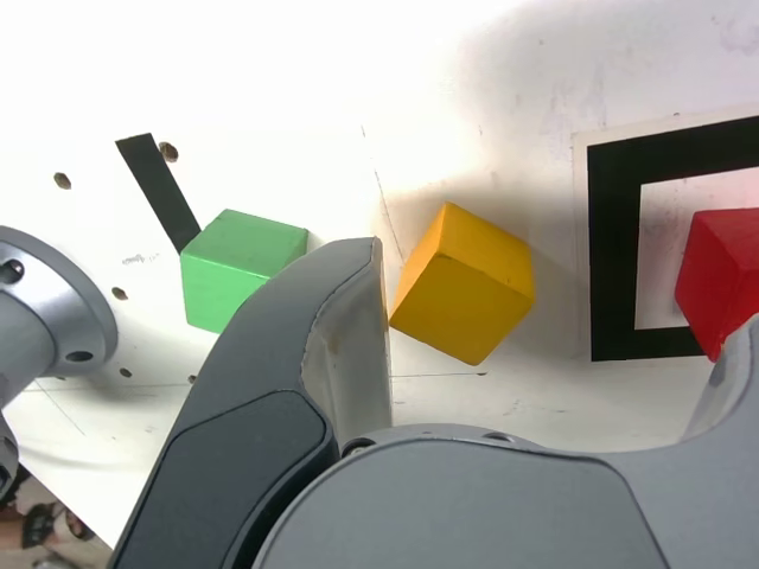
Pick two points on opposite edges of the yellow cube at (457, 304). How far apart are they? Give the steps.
Real span ≈ 5.5 cm
Opposite edges: (435, 348), (498, 227)
Apparent span = √((498 - 435)² + (348 - 227)²) = 136 px
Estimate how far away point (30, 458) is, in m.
0.399
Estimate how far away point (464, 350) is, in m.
0.179
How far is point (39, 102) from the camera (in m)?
0.198
